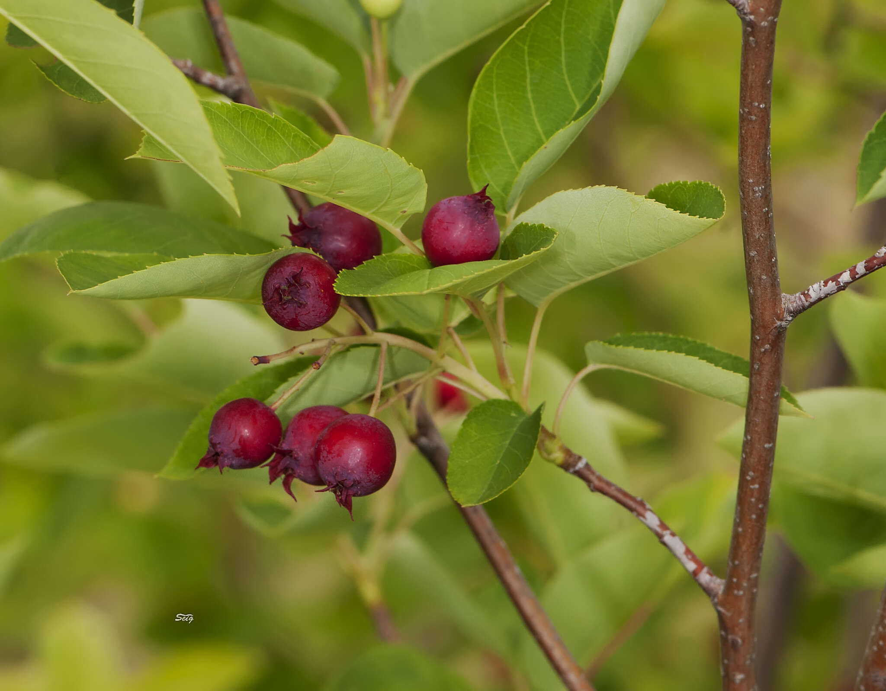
Hey, how wide's the serviceberry fruit at (355, 457)? Measure in centimetres.
=> About 1.0 cm
Work out how far the serviceberry fruit at (355, 457) is from the camera's viewpoint. Measure in centimetres.
=> About 15.3 cm
length the thin twig at (634, 507) please
Measure in centimetres.
=> About 3.0 cm
Find the depth of the thin twig at (634, 507). Measure in centimetres.
=> About 16.2 cm
